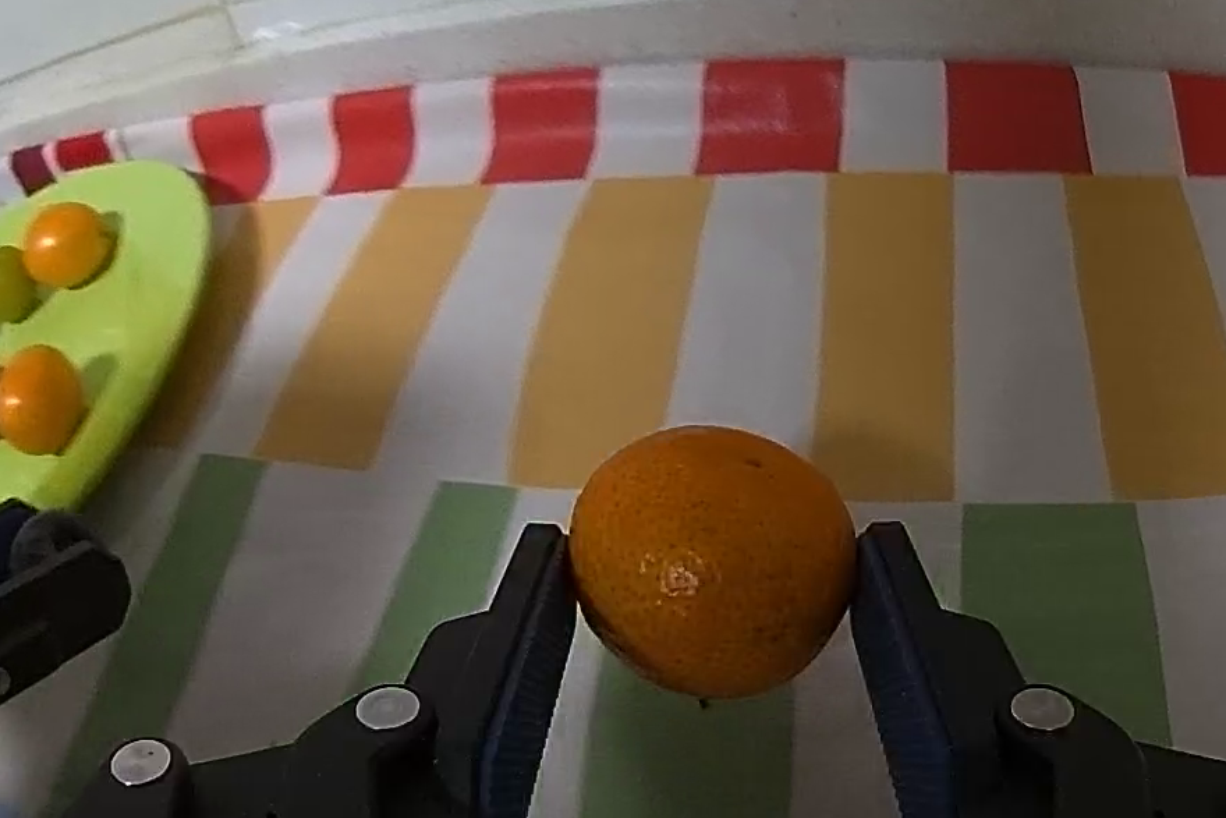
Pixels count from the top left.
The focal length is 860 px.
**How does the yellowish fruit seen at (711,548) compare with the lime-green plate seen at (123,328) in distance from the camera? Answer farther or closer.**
closer

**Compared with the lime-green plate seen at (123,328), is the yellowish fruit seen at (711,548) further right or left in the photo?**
right

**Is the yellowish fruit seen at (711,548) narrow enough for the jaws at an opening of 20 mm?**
no

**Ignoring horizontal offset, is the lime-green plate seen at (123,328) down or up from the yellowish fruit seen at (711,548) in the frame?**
up

